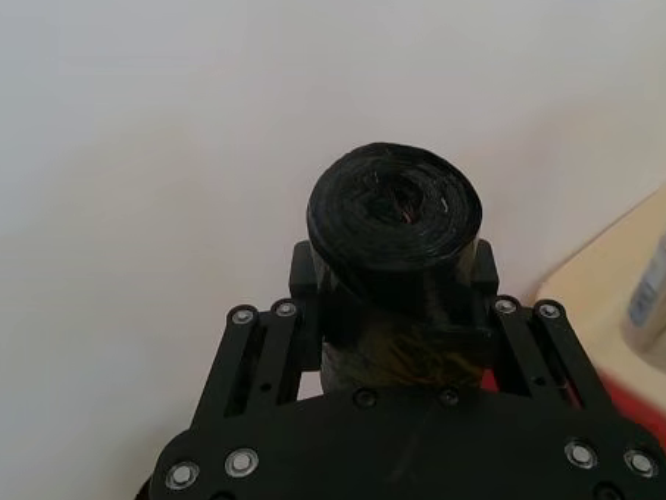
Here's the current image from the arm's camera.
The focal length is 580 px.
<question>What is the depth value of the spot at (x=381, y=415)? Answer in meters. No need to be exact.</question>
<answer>Roughly 0.12 m.</answer>
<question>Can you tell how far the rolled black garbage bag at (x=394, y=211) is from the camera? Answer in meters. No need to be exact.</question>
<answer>0.14 m from the camera.</answer>
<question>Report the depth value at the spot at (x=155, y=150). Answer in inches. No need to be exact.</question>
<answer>10 in from the camera.</answer>
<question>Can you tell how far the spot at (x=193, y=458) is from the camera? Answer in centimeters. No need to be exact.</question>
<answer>12 cm, roughly.</answer>
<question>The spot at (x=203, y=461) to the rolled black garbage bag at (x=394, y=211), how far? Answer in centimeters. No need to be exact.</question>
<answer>roughly 7 cm</answer>
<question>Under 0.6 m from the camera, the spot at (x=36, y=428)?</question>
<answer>Yes.</answer>
